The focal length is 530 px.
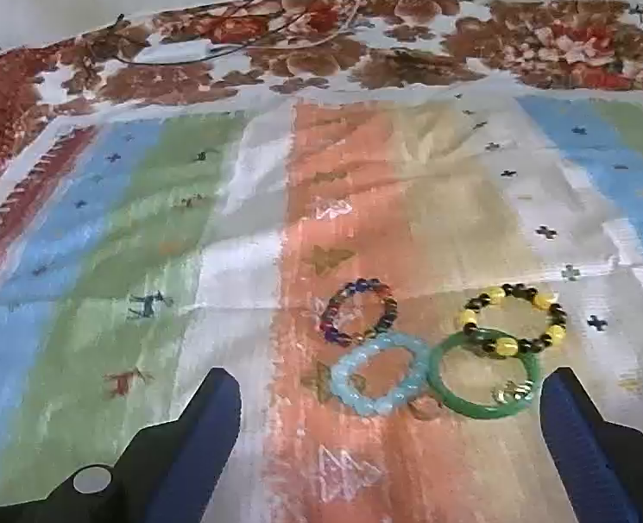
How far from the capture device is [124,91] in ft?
2.648

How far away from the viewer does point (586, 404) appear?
0.304 feet

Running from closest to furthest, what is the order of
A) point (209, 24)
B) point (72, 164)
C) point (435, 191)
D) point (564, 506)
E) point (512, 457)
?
point (564, 506), point (512, 457), point (435, 191), point (72, 164), point (209, 24)

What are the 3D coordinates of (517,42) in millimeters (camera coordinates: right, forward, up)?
(344, 847, 394)

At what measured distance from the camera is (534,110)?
0.663m

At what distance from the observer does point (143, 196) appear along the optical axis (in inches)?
21.38

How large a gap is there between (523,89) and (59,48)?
0.899 metres

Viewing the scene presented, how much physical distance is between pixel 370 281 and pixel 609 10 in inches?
36.67

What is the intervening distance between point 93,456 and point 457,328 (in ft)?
0.845

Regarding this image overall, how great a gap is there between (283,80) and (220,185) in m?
0.331

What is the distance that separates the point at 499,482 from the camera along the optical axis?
0.853ft

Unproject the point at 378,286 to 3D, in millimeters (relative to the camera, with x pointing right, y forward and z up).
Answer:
(43, 404, -19)

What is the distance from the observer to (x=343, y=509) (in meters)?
0.257

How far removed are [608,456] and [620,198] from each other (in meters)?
0.474

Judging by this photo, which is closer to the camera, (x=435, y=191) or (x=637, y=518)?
(x=637, y=518)

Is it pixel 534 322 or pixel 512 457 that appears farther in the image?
pixel 534 322

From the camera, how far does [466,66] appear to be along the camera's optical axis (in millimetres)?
801

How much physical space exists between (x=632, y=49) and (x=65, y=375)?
1.027 metres

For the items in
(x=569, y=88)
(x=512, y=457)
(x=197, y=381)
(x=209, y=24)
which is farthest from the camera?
(x=209, y=24)

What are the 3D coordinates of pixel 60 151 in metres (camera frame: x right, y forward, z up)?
(-0.365, 0.663, 0.147)

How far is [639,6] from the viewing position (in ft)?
3.032

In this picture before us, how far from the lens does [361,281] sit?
410 mm

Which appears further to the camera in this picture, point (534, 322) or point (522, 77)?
point (522, 77)
